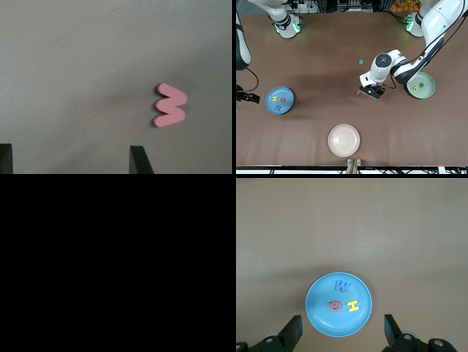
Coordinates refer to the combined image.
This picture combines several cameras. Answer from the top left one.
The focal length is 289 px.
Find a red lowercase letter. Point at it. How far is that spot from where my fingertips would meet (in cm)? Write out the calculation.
Where the fingertips would meet: pixel (70, 166), depth ≈ 16.4 cm
Red lowercase letter: pixel (170, 104), depth ≈ 23.7 cm
Ahead = object depth − fingertip depth = 23.7 − 16.4 = 7.3 cm
Right of the fingertips ≈ 7.8 cm
Down from the fingertips ≈ -2.4 cm
Total distance = √(ahead² + right² + down²) = √(7.3² + 7.8² + (-2.4)²) = 10.9 cm
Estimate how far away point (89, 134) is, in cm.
24.6
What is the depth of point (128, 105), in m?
0.245
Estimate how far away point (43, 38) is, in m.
0.243
